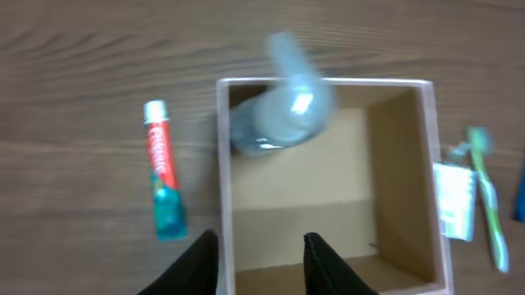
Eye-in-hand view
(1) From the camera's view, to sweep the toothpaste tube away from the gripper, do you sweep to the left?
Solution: yes
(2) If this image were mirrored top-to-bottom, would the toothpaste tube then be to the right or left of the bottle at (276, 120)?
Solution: left
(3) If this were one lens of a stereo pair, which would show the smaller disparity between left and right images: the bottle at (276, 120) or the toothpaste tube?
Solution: the toothpaste tube
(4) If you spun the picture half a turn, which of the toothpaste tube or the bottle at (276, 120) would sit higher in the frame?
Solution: the toothpaste tube
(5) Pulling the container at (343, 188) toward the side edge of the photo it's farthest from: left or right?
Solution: left
